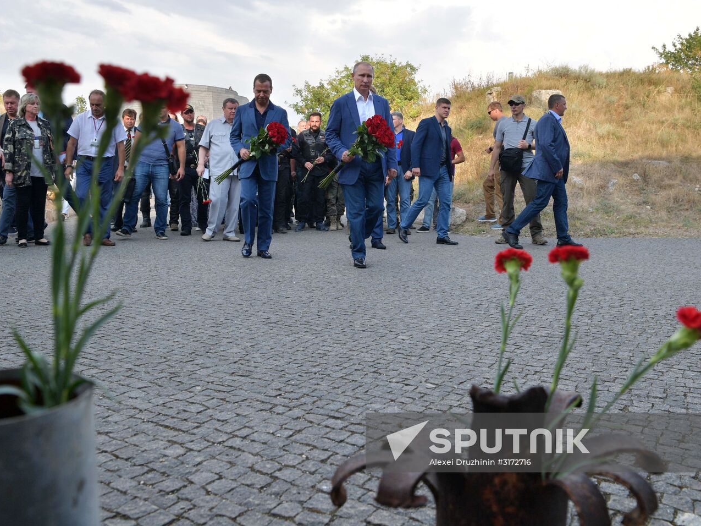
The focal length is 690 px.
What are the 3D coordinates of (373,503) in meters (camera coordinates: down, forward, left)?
(0.94, 2.71, -0.09)

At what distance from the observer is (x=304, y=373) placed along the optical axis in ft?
14.5

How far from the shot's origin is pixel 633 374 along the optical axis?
71.2 inches

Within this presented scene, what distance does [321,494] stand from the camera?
278cm

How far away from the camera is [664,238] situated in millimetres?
13037

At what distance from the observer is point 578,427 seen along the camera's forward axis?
11.2 ft

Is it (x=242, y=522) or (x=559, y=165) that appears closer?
(x=242, y=522)

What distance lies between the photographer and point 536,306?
21.8ft

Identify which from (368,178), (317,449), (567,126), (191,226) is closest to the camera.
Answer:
(317,449)

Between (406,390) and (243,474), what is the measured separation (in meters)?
1.36

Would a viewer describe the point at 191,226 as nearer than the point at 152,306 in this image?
No

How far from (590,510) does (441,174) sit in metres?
10.9

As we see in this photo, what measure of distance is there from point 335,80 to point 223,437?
134 feet

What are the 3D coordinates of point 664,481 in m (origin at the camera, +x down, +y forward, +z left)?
(0.91, 2.90, -1.31)

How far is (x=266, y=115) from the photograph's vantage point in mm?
9793

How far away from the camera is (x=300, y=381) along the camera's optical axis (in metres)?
4.25

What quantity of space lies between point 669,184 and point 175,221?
12.1 m

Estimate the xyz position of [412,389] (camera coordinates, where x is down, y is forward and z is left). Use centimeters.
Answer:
(75, 408, -36)

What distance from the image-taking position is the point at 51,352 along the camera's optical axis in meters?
4.69

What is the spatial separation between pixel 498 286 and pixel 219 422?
15.9 feet

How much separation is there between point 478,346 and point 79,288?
3.88m

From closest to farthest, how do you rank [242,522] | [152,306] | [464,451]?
[464,451]
[242,522]
[152,306]

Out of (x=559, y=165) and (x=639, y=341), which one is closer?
(x=639, y=341)
